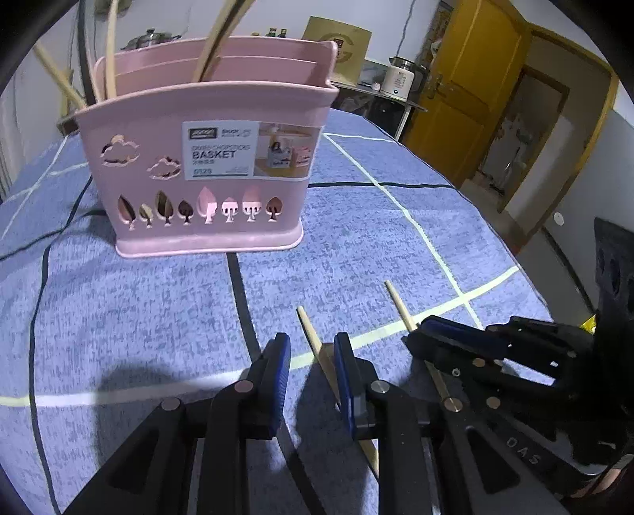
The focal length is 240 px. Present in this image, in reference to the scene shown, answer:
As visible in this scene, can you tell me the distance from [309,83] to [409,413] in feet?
0.568

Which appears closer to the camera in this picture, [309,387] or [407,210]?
[309,387]

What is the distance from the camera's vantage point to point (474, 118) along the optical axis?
113.8cm

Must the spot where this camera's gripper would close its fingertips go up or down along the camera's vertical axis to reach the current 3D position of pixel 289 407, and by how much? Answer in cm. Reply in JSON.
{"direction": "down", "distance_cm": 2.9}

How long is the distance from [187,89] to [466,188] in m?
3.069

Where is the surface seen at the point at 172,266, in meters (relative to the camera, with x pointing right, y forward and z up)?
(-0.091, 0.138, 0.007)

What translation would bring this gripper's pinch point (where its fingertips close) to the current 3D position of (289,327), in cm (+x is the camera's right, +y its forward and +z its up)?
(-1.3, 0.3, 0.7)

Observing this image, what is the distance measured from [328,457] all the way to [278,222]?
0.141 m

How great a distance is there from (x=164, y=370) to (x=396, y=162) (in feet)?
1.195

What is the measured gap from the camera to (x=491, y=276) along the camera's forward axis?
208mm

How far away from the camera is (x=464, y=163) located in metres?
1.500

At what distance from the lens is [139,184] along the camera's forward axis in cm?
10.3

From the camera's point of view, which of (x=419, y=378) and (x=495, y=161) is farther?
(x=495, y=161)

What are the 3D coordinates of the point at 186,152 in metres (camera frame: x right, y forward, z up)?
(-0.064, 0.099, 0.063)

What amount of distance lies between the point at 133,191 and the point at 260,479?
166 mm

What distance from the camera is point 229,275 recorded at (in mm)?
145

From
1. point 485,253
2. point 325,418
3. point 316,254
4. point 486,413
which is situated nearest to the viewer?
point 486,413

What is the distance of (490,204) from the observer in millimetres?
2323

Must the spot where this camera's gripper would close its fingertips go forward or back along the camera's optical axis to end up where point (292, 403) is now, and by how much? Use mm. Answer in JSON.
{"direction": "back", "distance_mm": 21}

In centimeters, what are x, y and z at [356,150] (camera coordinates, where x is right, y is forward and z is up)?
(6.1, 31.4, 18.3)

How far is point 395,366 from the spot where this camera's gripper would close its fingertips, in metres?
0.051

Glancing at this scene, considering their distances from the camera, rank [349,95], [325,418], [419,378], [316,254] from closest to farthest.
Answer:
[325,418] → [419,378] → [316,254] → [349,95]

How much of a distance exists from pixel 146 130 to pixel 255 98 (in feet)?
0.184

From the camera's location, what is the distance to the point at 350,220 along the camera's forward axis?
0.200 meters

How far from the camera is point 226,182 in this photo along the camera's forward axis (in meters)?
0.121

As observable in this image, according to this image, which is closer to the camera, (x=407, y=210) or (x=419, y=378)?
(x=419, y=378)

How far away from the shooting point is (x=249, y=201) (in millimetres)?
136
